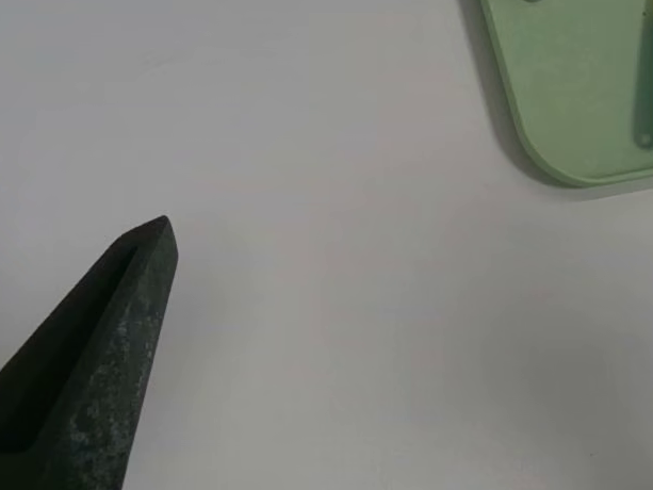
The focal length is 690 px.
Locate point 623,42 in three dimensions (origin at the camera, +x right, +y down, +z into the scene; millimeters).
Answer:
(148, -101, 332)

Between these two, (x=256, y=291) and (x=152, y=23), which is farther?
(x=152, y=23)

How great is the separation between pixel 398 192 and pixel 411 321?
0.189 ft

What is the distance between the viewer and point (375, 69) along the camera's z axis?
318 mm

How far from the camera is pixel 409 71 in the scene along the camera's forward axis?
319 mm

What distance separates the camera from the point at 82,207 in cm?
29.1

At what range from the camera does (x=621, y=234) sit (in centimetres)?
31.0

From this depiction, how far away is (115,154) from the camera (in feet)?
0.976

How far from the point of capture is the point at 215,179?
0.980 feet

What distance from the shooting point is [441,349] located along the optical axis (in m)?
0.290

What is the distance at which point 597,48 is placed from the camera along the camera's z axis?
33.0 cm

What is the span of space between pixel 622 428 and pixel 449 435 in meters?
0.079

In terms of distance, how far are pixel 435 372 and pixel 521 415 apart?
0.042 m

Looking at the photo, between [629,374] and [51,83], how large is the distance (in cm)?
28.1

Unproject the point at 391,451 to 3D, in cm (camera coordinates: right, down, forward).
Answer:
(2.7, 8.5, 27.9)

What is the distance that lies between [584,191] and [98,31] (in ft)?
0.754

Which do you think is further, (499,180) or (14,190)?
(499,180)

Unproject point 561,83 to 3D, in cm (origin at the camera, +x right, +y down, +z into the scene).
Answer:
(11.3, -7.7, 32.3)

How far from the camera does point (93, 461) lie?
0.288 feet

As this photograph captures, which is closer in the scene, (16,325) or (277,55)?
(16,325)

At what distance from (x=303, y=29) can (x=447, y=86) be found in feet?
0.235
